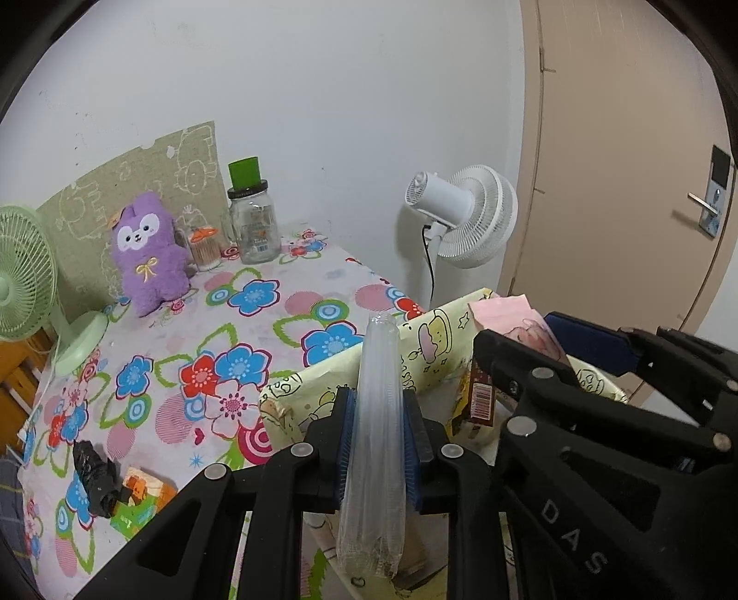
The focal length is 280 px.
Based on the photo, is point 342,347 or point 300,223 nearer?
point 342,347

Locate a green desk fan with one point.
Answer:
[23,273]

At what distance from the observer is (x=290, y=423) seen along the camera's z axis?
15.9 cm

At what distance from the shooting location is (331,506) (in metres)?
0.063

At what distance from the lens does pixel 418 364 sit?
0.211m

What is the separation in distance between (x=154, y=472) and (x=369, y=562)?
258 mm

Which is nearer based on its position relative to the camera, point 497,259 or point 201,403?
point 201,403

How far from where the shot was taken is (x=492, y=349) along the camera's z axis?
0.107m

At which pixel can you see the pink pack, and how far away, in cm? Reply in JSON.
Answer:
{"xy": [508, 314], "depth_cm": 12.9}

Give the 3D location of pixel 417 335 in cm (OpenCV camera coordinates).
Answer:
(3.2, 0.9, 19.6)

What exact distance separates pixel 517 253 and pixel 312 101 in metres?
1.004

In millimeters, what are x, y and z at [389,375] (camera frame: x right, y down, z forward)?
(7, 21, 111)

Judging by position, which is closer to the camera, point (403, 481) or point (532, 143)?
point (403, 481)

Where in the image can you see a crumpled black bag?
(95, 476)

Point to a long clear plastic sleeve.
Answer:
(377, 369)

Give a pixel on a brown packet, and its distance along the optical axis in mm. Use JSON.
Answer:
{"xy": [482, 393], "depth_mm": 188}

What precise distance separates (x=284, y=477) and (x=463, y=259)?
683 millimetres

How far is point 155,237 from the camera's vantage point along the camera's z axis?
1.186ft

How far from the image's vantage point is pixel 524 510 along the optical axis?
1.62 inches

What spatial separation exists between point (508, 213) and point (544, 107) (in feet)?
2.019

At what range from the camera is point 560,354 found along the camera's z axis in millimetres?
115

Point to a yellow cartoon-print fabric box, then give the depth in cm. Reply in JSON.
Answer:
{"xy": [429, 342], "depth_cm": 20.6}

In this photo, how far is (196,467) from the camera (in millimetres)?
199
